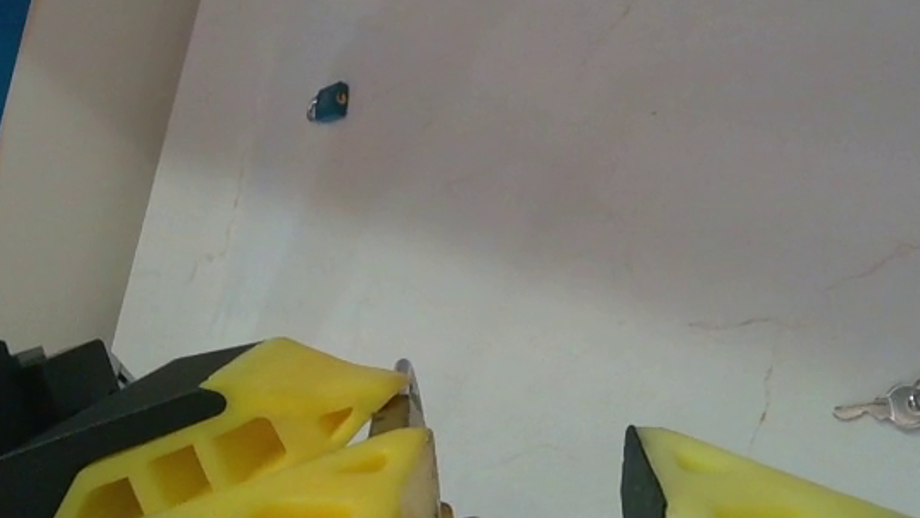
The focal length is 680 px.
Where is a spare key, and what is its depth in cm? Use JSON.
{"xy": [912, 403], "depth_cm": 21.2}
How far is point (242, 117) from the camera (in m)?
0.579
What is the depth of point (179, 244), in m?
0.623
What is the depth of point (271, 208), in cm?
51.6
